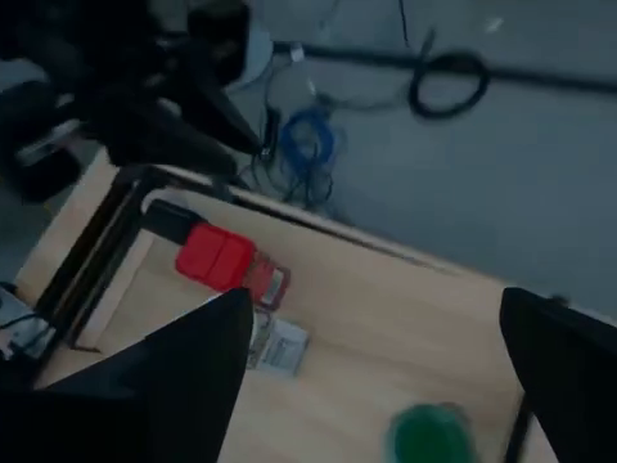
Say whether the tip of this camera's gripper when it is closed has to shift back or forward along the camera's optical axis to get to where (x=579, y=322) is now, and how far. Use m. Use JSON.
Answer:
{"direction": "back", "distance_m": 0.029}

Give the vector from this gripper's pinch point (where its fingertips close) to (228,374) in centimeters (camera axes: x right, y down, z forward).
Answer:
(-3.5, 1.2, -1.7)

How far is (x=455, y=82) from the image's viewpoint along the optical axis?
1502mm

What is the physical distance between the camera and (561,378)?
0.078 meters

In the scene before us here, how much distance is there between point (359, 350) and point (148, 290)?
24.3cm

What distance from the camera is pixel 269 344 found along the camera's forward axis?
0.311 meters

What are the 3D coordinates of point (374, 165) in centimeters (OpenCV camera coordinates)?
(24.2, -24.0, 151.2)

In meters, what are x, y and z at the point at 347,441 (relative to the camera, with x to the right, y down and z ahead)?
(0.031, 0.164, 0.323)

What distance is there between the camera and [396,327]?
34.3 centimetres

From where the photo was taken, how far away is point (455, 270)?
344 millimetres

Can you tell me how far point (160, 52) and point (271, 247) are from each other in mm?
209

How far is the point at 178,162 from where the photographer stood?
25.0 cm

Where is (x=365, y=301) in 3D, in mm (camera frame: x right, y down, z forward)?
(50, 61, 361)

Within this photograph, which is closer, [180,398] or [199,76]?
[180,398]

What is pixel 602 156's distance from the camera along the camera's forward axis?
121.4 cm

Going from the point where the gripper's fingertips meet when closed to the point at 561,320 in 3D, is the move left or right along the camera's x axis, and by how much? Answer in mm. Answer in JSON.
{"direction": "right", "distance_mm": 33}

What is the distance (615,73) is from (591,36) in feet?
0.585

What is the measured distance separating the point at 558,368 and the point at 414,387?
26.1 cm

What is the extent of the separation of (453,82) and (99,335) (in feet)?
4.750

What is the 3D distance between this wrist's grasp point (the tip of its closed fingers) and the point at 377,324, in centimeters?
25.2

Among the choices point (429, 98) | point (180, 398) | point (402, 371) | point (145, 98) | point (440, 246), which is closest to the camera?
point (180, 398)

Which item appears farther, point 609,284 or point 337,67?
point 337,67

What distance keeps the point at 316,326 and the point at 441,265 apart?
121 mm

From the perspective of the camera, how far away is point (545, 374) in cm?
8.3

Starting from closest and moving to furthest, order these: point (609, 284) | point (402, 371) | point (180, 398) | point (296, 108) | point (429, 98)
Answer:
point (180, 398) < point (402, 371) < point (609, 284) < point (429, 98) < point (296, 108)

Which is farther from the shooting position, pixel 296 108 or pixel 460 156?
pixel 296 108

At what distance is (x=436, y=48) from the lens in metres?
1.599
